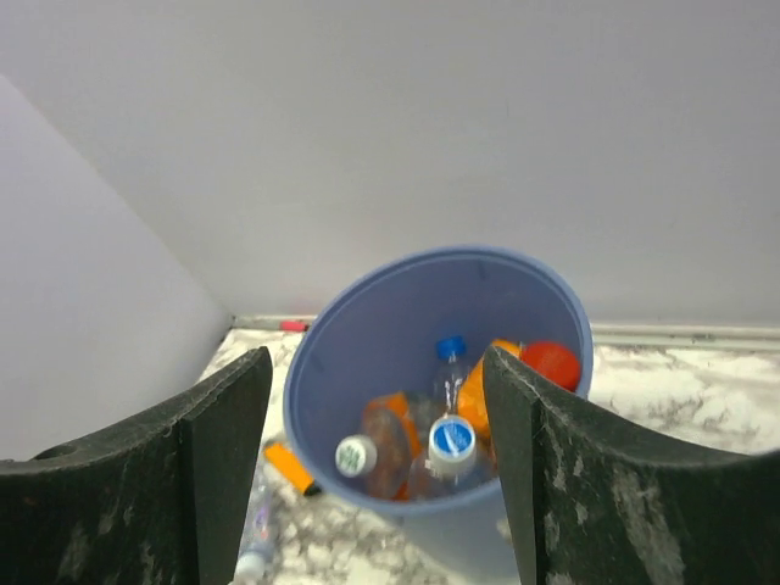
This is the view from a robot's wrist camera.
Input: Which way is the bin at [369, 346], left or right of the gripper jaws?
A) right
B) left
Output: B
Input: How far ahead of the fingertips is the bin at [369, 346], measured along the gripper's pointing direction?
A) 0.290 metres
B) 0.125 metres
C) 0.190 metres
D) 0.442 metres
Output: C
